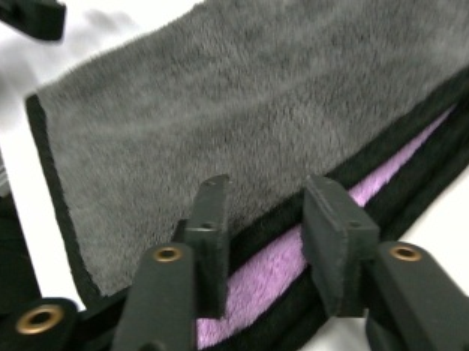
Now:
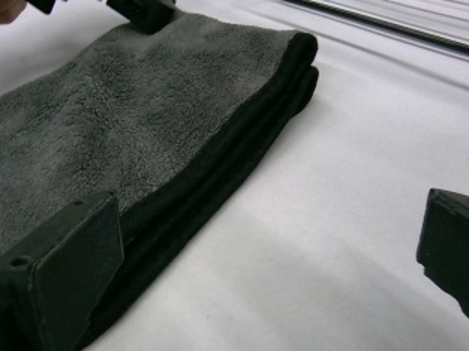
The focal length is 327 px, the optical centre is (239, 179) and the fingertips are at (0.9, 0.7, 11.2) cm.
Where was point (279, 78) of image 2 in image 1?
out of view
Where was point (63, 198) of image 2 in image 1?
[206, 175]
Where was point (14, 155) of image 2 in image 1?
[140, 116]
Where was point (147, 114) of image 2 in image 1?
[308, 78]
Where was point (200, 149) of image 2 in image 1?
[380, 130]
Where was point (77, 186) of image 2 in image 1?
[221, 164]
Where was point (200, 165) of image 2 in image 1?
[378, 151]
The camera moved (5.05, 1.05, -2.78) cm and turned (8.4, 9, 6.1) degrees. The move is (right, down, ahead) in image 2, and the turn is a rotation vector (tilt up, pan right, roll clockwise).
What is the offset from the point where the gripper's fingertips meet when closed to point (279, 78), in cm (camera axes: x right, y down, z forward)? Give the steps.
In image 1: out of view, so can't triangulate
Estimated depth ≈ 16.3 cm
Right of the camera = (x - centre x) × depth / focal length = (279 - 239) × 16.3 / 327 = 2.0 cm
Down from the camera = (y - centre y) × depth / focal length = (78 - 179) × 16.3 / 327 = -5.0 cm
From the fingertips = (right, down, depth) - fingertips = (2.0, -5.0, 16.3) - (0.9, 0.7, 11.2) = (1.1, -5.7, 5.1) cm
Between the fingers? no
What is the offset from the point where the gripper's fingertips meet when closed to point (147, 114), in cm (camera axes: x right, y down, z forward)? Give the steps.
In image 1: (308, 78)
Lens distortion: small
Without the rotation = (308, 78) rotated by (-8.4, -9, -6.1) degrees = (246, 126)
Disparity in x = 246 - 147 = 99 px
Pixels from centre = 246 - 239 = 7 px
Depth = (focal length × move right - pixels from centre × move ahead) / disparity = (327 × 5.05 - 7 × (-2.78)) / 99 = (1651.35 - (-19.46)) / 99 = 1670.81 / 99 = 16.9 cm
Right of the camera = (x - centre x) × depth / focal length = (147 - 239) × 16.9 / 327 = -4.8 cm
Down from the camera = (y - centre y) × depth / focal length = (114 - 179) × 16.9 / 327 = -3.4 cm
From the fingertips = (right, down, depth) - fingertips = (-4.8, -3.4, 16.9) - (0.9, 0.7, 11.2) = (-5.7, -4.1, 5.7) cm
Between the fingers? no
